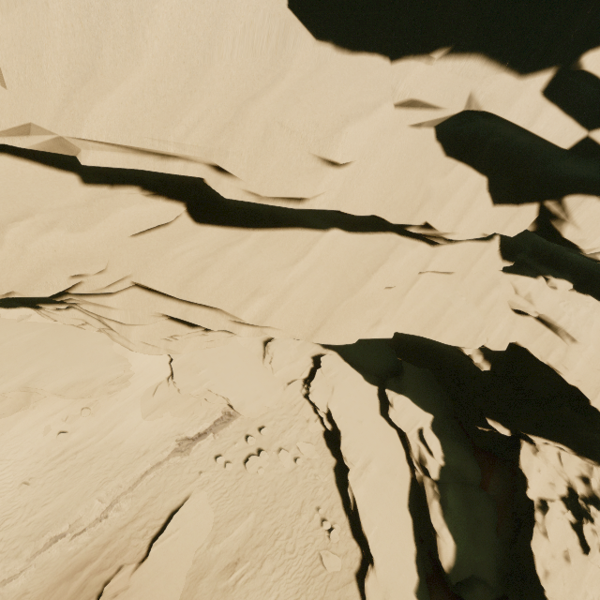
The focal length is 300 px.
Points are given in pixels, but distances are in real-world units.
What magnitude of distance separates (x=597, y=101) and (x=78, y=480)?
24153mm

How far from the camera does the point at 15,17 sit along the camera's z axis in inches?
178

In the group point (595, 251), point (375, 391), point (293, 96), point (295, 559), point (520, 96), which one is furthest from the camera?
point (375, 391)

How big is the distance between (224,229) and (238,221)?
16.2 inches

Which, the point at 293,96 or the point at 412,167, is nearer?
the point at 293,96

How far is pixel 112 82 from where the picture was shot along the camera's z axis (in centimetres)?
499

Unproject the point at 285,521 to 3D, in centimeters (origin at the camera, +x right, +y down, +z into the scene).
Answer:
(-71, 1078, 1459)

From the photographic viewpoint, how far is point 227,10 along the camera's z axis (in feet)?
15.9

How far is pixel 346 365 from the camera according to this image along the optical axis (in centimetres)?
1986

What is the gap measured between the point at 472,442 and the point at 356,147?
17.8 meters

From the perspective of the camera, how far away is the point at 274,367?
19.6 metres

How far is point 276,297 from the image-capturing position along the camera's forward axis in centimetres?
740

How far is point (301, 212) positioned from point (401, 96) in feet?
11.0

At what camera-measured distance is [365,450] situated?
1634 cm

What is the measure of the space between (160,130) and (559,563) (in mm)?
18422

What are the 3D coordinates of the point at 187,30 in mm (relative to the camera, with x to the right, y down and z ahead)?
(-1843, -4397, 4895)

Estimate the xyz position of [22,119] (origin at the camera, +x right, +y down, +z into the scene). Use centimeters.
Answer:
(-467, -303, 504)

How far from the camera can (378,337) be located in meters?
8.07

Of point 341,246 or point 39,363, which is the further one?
point 39,363

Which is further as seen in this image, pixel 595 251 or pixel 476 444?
pixel 476 444

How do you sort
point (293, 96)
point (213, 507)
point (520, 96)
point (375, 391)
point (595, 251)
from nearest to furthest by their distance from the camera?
point (293, 96), point (520, 96), point (595, 251), point (213, 507), point (375, 391)

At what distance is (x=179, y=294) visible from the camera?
23.3 feet

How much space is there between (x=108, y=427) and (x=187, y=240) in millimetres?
15395
